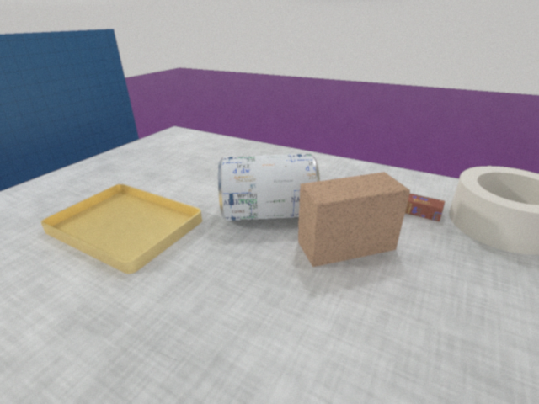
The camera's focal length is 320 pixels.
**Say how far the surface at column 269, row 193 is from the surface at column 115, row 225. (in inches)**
7.4 inches.

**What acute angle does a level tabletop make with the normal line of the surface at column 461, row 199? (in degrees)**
0 deg.

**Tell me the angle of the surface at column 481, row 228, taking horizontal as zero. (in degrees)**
90 deg.

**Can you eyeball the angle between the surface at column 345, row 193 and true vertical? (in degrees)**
90 deg.

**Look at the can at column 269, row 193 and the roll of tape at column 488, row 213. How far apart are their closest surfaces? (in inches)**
6.2 inches.

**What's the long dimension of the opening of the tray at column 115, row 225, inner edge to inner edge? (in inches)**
5.7 inches.

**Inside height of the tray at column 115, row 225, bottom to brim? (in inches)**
0.5 inches.

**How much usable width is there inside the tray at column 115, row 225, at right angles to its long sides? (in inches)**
4.2 inches.

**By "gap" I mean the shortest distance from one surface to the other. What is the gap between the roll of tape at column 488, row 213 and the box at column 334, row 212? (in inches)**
3.5 inches.

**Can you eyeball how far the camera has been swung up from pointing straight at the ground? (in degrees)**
60 deg.

